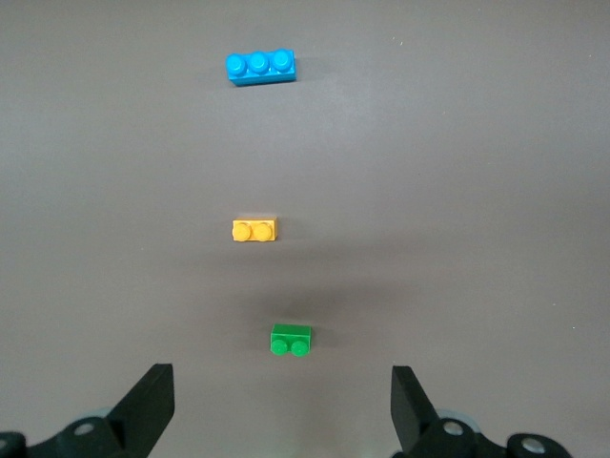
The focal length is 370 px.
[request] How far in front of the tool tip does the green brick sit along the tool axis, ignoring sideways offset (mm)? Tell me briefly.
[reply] Around 409mm forward.
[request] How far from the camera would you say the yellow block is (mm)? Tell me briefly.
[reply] It's 550mm away.
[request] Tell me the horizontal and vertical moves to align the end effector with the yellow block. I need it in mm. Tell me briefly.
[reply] Go 69mm to the left and 34mm up.
